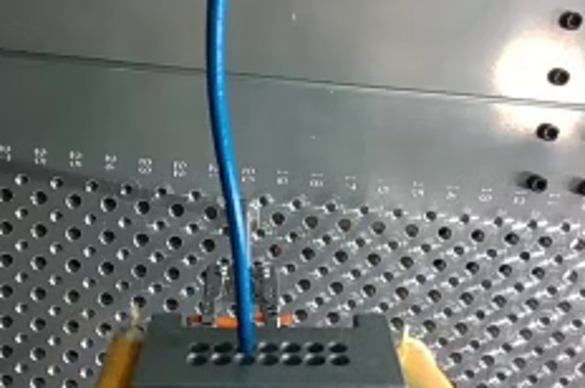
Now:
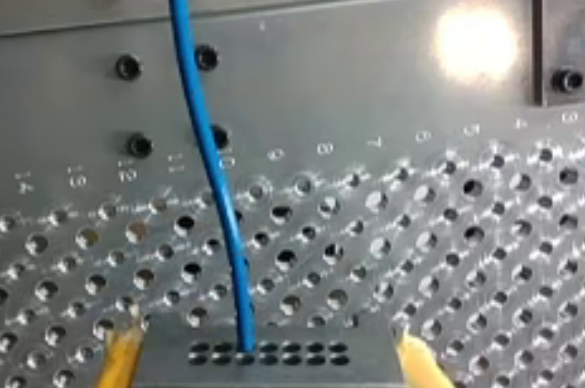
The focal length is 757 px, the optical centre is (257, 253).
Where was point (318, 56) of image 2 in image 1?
out of view
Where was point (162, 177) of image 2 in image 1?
[541, 207]
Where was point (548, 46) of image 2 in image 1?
out of view
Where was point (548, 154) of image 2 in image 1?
out of view
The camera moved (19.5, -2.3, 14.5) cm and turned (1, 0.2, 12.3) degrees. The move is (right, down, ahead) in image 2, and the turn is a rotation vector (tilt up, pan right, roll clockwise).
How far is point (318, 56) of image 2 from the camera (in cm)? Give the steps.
Match in image 1: out of view, so can't triangulate
Depth: about 29.6 cm
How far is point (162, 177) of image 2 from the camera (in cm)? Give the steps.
Match in image 1: (541, 207)
Lens distortion: small
Corrected for the turn = (541, 207) rotated by (-1, -0.2, -12.3) degrees = (523, 161)
Disparity in x = 523 - 162 = 361 px
Pixels from centre = 523 - 257 = 266 px
Depth = (focal length * move right - pixels from centre * move ahead) / disparity = (757 * 19.5 - 266 * 14.5) / 361 = (14761.5 - 3857) / 361 = 10904.5 / 361 = 30.2 cm
